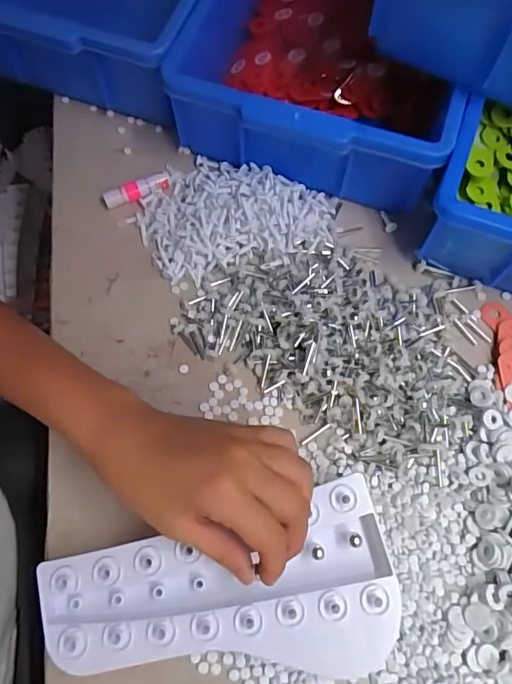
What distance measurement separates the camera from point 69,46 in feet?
1.365

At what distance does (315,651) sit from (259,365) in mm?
206

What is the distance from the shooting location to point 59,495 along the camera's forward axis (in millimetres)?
378

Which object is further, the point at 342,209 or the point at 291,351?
the point at 342,209

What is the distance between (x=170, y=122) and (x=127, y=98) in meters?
0.046

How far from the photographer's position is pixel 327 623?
1.038 ft

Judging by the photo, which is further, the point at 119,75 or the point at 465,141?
the point at 119,75

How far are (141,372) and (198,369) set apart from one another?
0.156ft

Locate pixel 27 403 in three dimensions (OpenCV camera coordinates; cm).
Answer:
(-15.8, 4.3, 33.7)

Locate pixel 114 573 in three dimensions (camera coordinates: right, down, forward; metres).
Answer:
(-0.094, 0.153, 0.323)

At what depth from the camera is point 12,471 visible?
0.427m

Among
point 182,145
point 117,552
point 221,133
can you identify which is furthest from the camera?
point 182,145

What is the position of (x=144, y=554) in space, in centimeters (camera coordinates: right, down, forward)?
(-7.5, 14.2, 32.7)

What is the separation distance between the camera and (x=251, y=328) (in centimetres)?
41.9

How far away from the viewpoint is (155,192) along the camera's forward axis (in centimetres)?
46.5

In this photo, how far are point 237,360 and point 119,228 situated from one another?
0.170 m

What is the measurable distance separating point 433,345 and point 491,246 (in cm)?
9.0

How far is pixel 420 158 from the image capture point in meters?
0.381

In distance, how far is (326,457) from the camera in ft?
1.265

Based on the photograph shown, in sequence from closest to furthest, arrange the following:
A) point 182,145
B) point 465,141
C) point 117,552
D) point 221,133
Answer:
point 117,552 < point 465,141 < point 221,133 < point 182,145

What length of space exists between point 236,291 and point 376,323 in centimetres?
12.3

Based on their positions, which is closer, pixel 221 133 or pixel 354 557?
pixel 354 557

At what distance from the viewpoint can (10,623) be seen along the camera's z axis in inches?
14.82
